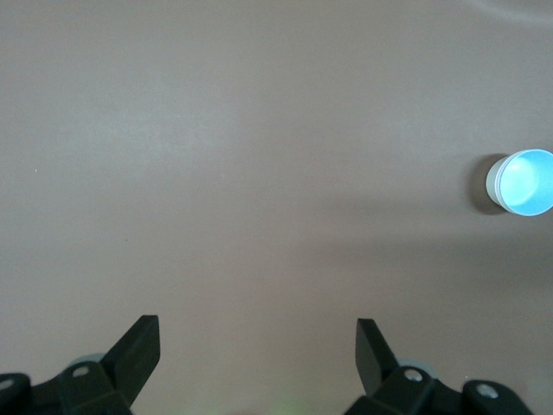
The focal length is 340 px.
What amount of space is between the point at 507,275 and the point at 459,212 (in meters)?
0.171

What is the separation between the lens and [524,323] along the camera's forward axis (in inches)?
27.24

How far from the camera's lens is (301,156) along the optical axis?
2.080 ft

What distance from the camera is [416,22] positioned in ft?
1.989

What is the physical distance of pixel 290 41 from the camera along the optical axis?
0.605 m

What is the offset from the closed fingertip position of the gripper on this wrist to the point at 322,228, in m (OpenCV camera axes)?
(0.095, -0.028, 0.490)

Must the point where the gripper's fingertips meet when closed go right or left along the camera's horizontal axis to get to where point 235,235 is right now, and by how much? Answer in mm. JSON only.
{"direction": "left", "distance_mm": 74}

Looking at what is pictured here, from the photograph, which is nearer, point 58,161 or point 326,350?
point 58,161

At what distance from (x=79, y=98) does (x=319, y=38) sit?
45.0 cm

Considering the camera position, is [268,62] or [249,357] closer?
[268,62]

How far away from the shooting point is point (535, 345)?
69.9cm

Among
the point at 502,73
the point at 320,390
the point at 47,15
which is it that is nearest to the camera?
the point at 47,15

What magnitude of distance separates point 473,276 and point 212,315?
21.13 inches

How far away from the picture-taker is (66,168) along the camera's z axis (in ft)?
2.045

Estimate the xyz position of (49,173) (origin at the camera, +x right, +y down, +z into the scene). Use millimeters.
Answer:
(-431, -71, 623)

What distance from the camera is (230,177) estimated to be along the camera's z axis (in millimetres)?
635

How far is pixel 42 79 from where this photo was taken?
599 mm

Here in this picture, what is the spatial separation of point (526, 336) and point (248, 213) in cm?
63.5

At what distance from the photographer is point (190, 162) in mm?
629

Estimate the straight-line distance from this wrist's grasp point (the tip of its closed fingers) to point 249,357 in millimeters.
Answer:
577

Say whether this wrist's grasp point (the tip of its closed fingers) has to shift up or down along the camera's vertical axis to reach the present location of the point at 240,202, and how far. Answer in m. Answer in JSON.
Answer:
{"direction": "up", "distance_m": 0.078}

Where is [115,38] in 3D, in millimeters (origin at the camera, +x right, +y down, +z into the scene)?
(-293, -309, 594)

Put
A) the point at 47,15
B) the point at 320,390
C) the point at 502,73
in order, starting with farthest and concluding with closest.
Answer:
1. the point at 320,390
2. the point at 502,73
3. the point at 47,15

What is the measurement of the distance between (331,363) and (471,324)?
301mm

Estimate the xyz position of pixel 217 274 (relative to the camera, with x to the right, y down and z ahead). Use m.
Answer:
(-0.122, 0.125, 0.661)

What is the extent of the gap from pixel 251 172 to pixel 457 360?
0.580m

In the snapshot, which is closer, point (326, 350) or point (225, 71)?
point (225, 71)
